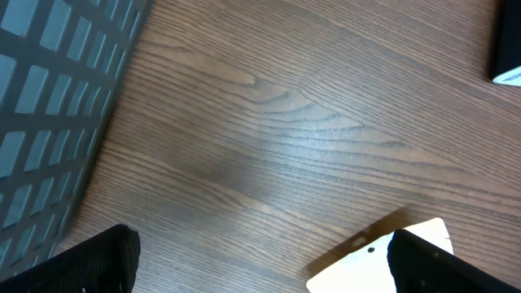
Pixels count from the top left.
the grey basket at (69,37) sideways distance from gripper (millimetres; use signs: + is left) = 109
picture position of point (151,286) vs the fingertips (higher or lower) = lower
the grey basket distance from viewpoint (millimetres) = 150
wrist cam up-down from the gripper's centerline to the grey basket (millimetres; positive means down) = -63
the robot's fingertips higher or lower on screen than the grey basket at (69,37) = lower
